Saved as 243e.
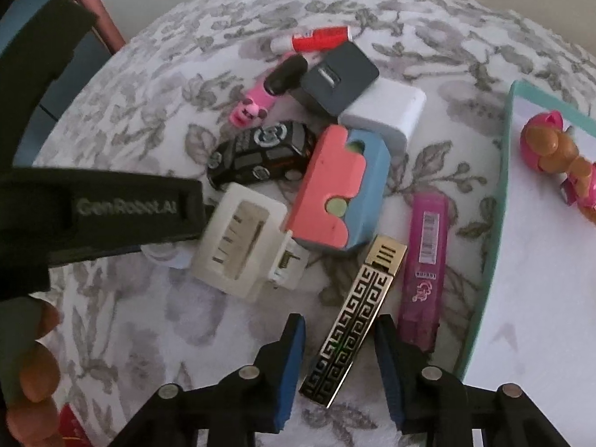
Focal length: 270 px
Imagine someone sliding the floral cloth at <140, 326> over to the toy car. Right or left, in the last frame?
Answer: Right
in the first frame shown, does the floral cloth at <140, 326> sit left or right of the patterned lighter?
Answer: Left
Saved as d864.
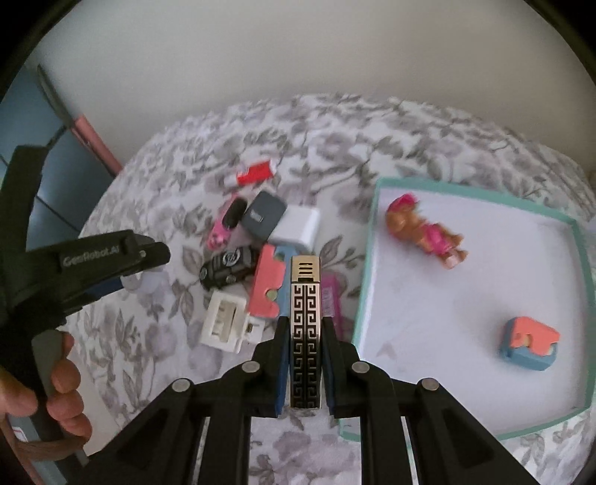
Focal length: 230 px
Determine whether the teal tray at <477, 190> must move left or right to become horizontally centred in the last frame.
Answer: Left
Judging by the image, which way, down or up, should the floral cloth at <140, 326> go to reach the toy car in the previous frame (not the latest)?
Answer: Up
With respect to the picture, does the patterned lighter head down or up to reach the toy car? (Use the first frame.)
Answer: Up
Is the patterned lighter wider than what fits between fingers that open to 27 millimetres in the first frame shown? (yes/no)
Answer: No
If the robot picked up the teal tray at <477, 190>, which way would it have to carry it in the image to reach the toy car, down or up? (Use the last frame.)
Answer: Down
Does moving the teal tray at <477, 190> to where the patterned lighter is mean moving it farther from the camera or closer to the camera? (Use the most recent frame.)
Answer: Closer
